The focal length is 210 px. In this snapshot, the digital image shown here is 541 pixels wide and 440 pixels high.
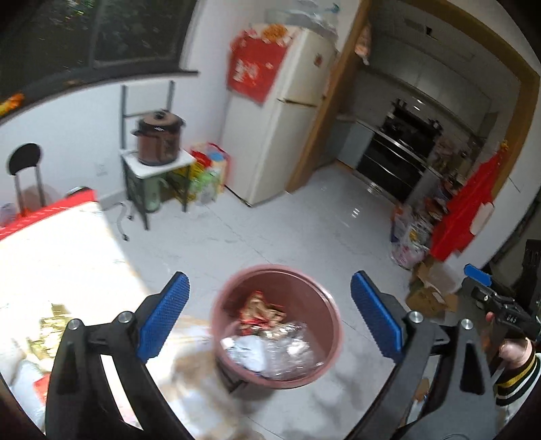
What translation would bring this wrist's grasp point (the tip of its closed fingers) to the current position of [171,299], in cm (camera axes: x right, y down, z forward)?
(-4.9, 0.6, -4.2)

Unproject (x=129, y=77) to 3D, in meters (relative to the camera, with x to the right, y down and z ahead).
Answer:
(-0.825, -0.816, 0.797)

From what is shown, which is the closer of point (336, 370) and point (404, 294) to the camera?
point (336, 370)

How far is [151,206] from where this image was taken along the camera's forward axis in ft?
4.199

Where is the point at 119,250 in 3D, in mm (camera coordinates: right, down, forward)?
(-277, 61, 304)

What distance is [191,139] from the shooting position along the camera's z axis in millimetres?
1501

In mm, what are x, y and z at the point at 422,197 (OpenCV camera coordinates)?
(2061, -265, 2288)

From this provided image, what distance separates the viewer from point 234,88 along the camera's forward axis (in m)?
1.267

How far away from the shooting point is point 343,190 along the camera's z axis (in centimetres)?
243.6

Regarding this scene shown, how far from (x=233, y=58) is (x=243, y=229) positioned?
1274 mm

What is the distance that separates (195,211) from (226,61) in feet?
3.856

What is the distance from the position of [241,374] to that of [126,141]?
1419mm

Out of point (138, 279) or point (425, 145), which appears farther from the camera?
point (425, 145)

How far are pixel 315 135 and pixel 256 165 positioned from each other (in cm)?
58.0

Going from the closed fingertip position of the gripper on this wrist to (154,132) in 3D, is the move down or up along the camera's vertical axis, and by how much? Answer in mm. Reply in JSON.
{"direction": "up", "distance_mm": 460}

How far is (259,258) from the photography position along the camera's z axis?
1325 millimetres

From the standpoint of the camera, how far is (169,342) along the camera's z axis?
21.1cm

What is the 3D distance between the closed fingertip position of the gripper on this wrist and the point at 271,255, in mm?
1264

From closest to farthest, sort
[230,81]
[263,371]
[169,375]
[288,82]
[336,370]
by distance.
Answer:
[169,375], [263,371], [336,370], [288,82], [230,81]

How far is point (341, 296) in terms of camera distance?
4.164 ft

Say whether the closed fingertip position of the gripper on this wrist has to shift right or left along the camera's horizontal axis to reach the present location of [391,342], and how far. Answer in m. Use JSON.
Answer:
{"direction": "right", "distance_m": 0.048}

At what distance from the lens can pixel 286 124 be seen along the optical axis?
4.218 feet

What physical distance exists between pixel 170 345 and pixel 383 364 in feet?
4.376

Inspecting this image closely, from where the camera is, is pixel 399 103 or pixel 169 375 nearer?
pixel 169 375

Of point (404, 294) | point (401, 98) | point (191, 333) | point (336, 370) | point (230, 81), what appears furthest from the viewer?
point (401, 98)

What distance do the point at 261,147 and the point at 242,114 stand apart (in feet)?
0.940

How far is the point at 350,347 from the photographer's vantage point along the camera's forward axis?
3.247 feet
